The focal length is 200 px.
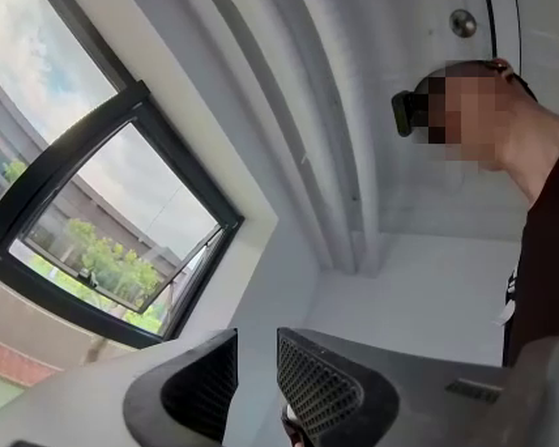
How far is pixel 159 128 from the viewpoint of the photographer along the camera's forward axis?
0.75 metres

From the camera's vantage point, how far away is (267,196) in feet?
3.36

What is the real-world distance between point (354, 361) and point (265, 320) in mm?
1113

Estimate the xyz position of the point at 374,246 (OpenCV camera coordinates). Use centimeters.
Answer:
(66.9, 15.5, 133.7)

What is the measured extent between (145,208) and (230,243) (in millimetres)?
519

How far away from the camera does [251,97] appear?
0.83 metres

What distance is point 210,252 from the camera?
42.24 inches

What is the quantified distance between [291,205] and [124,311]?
122.0cm

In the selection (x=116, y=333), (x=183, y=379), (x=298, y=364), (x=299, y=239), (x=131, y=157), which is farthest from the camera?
(x=299, y=239)

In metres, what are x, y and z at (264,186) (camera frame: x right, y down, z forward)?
(-0.075, -0.192, 1.004)

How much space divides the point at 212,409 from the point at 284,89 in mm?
927

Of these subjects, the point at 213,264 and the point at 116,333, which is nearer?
the point at 116,333

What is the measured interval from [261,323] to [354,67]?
1.25 m

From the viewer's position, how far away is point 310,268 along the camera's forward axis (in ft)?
5.31

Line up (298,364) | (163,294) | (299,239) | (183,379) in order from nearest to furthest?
1. (183,379)
2. (298,364)
3. (163,294)
4. (299,239)

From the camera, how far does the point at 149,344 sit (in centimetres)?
71.5

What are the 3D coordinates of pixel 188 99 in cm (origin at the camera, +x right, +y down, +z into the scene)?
(-34.8, -50.1, 66.9)

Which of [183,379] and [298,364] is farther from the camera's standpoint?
[298,364]

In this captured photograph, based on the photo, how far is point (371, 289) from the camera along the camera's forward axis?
1593 mm

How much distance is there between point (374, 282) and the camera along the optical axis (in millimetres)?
1619

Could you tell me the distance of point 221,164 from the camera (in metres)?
0.92

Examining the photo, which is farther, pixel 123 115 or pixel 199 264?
pixel 199 264

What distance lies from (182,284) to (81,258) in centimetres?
57.2
